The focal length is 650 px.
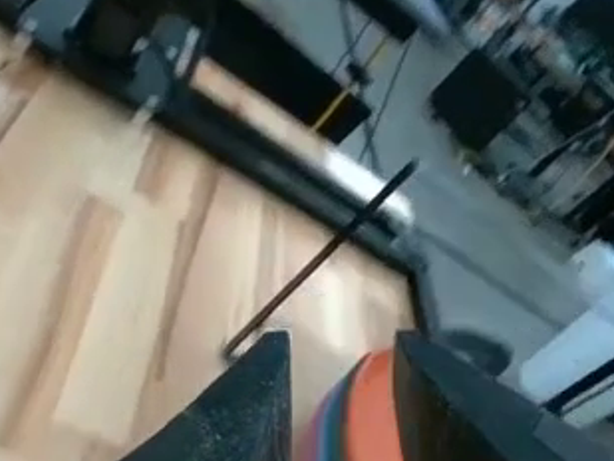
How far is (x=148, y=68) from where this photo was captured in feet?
1.819

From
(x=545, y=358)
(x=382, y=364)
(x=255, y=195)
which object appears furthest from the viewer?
(x=545, y=358)

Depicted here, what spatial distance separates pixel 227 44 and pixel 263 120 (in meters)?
0.772

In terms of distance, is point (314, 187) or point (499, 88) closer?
point (314, 187)

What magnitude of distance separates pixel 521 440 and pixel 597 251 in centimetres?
403.1

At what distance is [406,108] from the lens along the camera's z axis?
398.1 centimetres

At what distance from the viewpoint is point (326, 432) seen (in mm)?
302

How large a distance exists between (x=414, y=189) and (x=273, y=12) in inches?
73.30

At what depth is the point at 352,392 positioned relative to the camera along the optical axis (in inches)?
12.30

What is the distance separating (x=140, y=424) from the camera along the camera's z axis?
34.2 centimetres

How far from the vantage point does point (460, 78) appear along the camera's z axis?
3.802m

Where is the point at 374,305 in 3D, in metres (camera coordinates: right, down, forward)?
(0.061, 0.068, 0.587)

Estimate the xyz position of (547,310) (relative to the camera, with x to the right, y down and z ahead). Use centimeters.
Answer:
(118.4, 39.9, 319.9)

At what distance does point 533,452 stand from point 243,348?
14.57 inches

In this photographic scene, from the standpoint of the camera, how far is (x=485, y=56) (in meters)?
3.717

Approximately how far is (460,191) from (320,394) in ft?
10.821

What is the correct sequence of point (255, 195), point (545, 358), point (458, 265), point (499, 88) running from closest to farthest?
1. point (255, 195)
2. point (545, 358)
3. point (458, 265)
4. point (499, 88)

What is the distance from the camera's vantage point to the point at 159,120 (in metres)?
0.554

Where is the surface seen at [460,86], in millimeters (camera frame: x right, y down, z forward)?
(893, -841, 3811)

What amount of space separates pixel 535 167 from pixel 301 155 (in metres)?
3.553

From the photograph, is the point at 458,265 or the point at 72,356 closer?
the point at 72,356

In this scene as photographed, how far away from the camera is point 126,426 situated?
13.19 inches
